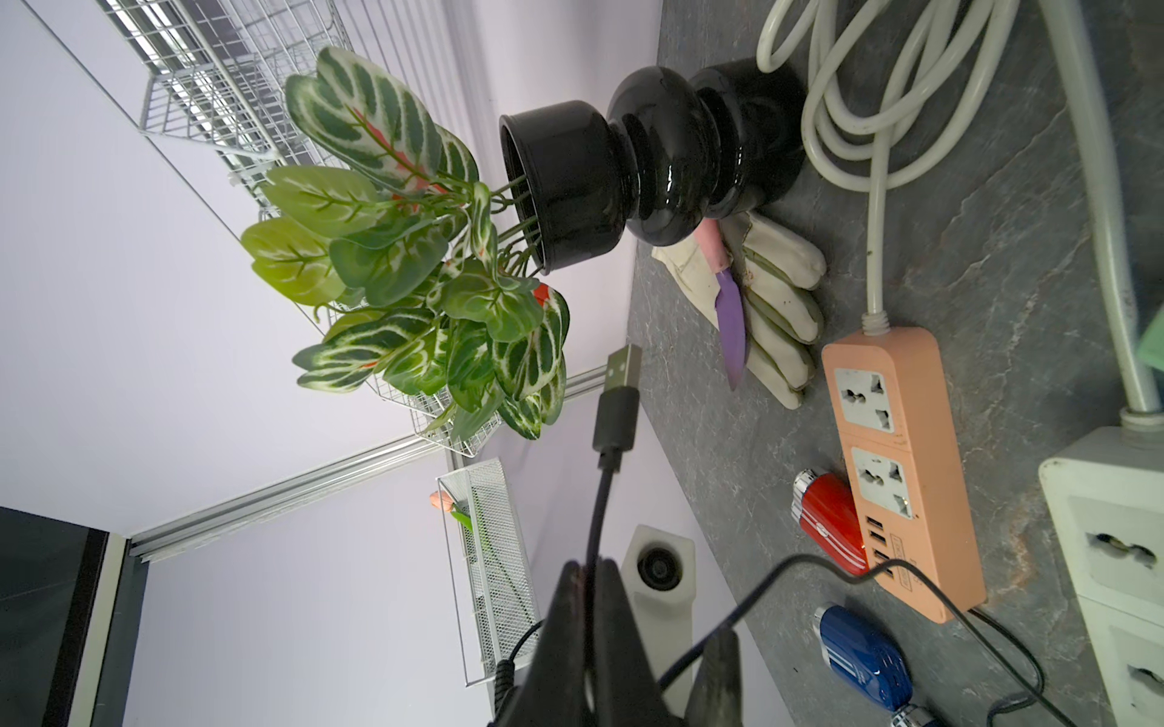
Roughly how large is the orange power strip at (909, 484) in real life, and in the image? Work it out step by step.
True size ≈ 13.3 cm
Edge pixels: (876, 335), (930, 578)
Size in pixels = √((930 − 876)² + (578 − 335)²) = 249 px
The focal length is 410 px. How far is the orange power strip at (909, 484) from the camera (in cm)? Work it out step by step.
Depth = focal length × true size ÷ size in pixels = 410 × 13.3 ÷ 249 = 21.9 cm
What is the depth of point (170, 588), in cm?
72.4
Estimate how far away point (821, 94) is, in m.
0.216
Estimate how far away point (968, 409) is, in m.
0.214
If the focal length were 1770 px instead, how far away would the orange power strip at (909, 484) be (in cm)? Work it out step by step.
Depth = focal length × true size ÷ size in pixels = 1770 × 13.3 ÷ 249 = 94.5 cm
